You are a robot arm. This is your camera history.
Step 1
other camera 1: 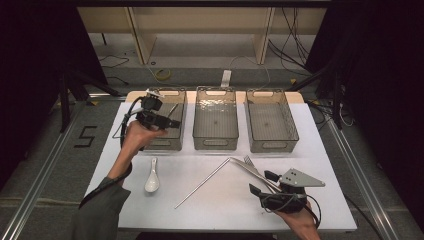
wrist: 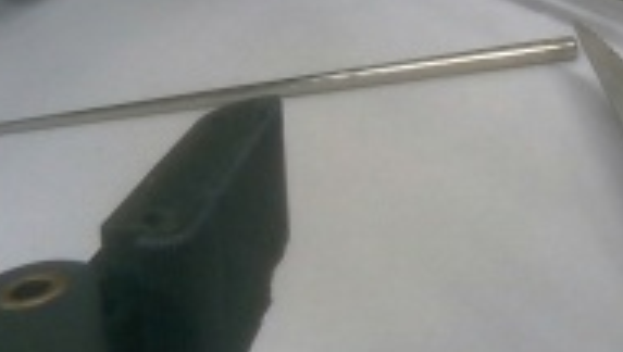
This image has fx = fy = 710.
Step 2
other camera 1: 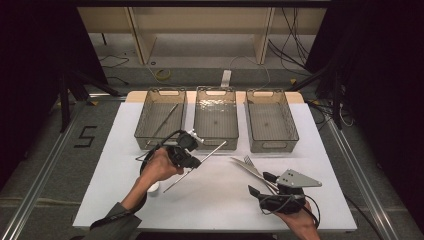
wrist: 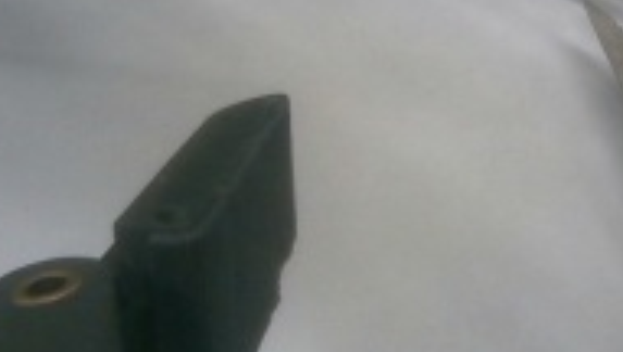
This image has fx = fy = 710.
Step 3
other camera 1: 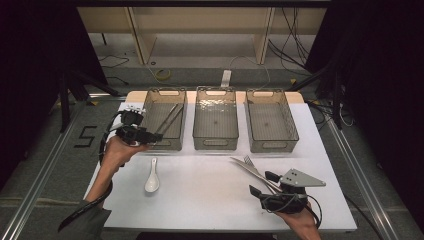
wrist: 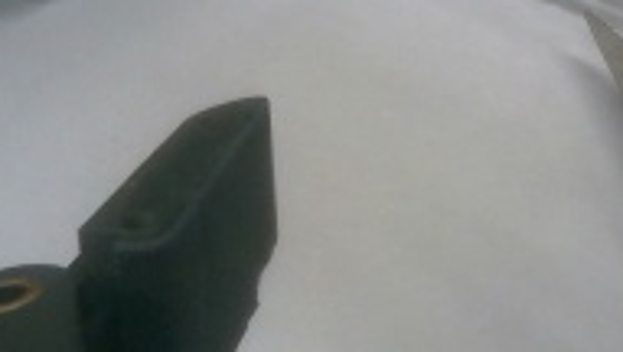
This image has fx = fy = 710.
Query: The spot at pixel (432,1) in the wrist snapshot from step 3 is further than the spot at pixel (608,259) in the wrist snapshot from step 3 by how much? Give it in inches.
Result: ~3.7 inches
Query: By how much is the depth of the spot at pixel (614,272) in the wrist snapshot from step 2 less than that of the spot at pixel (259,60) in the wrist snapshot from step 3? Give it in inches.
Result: 4.0 inches
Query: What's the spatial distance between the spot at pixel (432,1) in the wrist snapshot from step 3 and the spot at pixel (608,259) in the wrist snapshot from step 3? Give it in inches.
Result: ~5.5 inches
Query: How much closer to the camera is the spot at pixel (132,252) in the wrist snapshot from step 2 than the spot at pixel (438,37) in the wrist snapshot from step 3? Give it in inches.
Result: 7.9 inches
